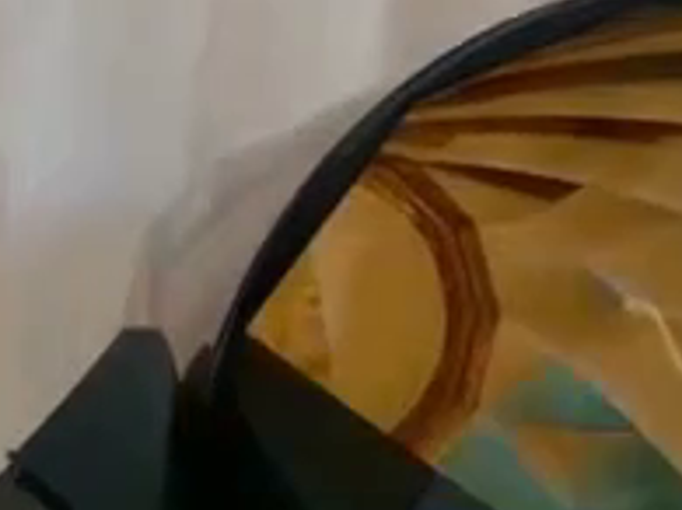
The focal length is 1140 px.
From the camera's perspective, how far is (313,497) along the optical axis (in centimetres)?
7.4

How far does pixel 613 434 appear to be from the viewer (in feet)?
0.553

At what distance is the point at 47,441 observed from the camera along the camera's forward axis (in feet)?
0.258

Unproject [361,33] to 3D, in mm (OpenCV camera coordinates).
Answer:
(4, -63, 325)

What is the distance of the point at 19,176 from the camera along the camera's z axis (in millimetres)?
280

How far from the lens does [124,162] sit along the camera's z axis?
0.293 m

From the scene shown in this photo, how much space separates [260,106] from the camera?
0.311 metres

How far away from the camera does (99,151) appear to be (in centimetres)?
29.0

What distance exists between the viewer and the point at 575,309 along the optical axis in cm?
17.1

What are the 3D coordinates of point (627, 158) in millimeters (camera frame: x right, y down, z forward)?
(36, -13, 160)

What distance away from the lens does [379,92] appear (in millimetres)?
325

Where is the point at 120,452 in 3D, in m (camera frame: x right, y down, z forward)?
(-0.015, 0.014, 0.077)
